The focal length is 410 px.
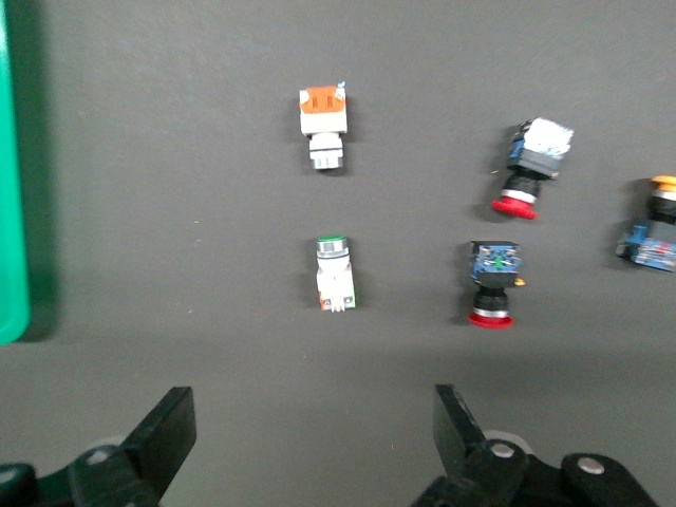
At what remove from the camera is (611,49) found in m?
0.336

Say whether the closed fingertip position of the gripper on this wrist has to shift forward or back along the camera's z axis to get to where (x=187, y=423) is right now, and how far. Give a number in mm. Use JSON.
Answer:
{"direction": "back", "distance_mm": 19}

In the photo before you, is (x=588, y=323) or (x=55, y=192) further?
(x=588, y=323)

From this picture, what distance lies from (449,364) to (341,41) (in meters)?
0.309

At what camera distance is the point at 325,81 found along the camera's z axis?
1.132 ft

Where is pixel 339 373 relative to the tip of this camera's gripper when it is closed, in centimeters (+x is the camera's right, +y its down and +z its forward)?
(0.9, 5.1, 23.8)

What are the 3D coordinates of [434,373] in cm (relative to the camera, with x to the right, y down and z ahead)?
(9.2, 11.3, 40.1)

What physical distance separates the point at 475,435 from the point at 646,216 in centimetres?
35.1

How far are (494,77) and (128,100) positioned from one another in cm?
31.2

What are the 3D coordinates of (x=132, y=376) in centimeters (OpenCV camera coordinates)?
(-20.7, 11.8, 40.4)

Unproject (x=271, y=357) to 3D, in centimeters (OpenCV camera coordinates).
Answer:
(-6.7, 9.7, 39.9)

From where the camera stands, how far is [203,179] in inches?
14.29

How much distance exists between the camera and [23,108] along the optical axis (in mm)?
348

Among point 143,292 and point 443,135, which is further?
point 143,292

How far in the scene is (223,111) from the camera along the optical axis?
1.151 feet

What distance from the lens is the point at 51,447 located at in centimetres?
42.2

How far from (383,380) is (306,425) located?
9.2 cm

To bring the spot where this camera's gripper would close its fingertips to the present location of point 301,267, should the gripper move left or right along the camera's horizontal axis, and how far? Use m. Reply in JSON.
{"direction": "left", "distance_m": 0.026}

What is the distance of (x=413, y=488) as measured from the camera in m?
0.429

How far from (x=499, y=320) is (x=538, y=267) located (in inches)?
2.62

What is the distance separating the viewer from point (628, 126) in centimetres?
34.9

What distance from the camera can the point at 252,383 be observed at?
405mm

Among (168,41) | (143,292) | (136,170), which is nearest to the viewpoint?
(168,41)

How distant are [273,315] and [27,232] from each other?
236mm

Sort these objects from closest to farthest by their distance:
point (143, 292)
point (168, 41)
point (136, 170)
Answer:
point (168, 41) → point (136, 170) → point (143, 292)

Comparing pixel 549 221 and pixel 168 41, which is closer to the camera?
pixel 168 41

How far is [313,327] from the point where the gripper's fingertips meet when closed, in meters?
0.228
